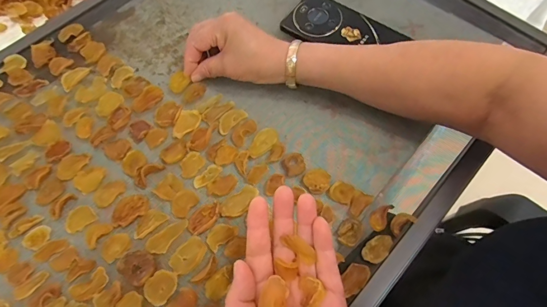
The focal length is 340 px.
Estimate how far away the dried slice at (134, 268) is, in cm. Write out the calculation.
Edges: (151, 254), (126, 281)
Real size ≈ 3.3 cm
Size in the image = √((151 − 126)² + (281 − 254)²) = 37 px
Distance from the camera = focal length × real size / size in the image = 340 × 3.3 / 37 = 30.3 cm
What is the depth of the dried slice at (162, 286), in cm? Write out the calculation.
Edges: (172, 272), (148, 302)
Real size ≈ 3.4 cm
Size in the image = √((172 − 148)² + (302 − 272)²) = 38 px
Distance from the camera = focal length × real size / size in the image = 340 × 3.4 / 38 = 30.4 cm
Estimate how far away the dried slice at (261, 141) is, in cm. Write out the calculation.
Edges: (249, 155), (275, 129)
Real size ≈ 4.0 cm
Size in the image = √((275 − 249)² + (155 − 129)²) = 37 px
Distance from the camera = focal length × real size / size in the image = 340 × 4.0 / 37 = 36.8 cm
